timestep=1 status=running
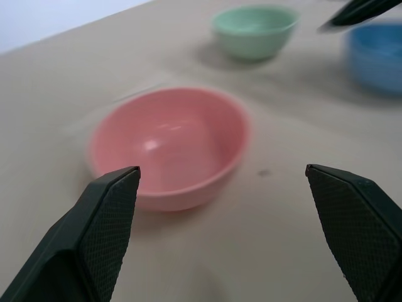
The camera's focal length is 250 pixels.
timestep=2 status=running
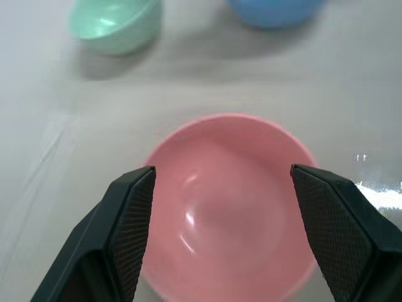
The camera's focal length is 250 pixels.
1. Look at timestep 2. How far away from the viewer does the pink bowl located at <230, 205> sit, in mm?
213mm
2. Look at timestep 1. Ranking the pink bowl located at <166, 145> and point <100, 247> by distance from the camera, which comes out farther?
The pink bowl located at <166, 145>
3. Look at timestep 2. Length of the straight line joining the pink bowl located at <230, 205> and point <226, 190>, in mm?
13mm
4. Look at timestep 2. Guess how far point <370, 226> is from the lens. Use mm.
60mm
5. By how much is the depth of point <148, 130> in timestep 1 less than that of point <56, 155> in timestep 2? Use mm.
44mm
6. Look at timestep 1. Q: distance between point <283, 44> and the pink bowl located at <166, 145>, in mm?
250mm
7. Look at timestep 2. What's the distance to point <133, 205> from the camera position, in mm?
72mm
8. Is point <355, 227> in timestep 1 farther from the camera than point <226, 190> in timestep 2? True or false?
False
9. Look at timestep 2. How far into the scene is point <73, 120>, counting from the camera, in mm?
331mm
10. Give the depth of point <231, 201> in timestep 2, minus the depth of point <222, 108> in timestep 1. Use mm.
-34mm
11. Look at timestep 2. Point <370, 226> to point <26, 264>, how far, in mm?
316mm
